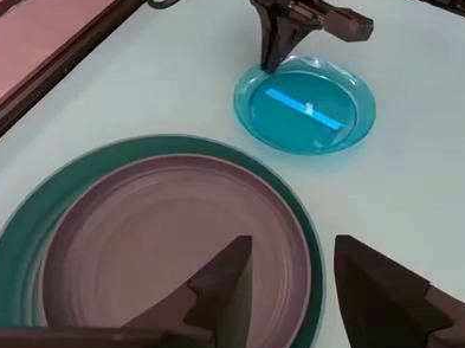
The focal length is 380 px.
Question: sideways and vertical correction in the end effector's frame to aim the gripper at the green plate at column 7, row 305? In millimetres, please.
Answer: left by 179 and down by 110

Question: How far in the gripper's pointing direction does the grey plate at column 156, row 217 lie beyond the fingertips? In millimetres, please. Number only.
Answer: 187

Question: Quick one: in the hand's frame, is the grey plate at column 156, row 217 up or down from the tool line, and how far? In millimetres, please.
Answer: down by 77

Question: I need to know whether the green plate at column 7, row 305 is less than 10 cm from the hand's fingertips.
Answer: no

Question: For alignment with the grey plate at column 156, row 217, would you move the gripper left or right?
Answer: left

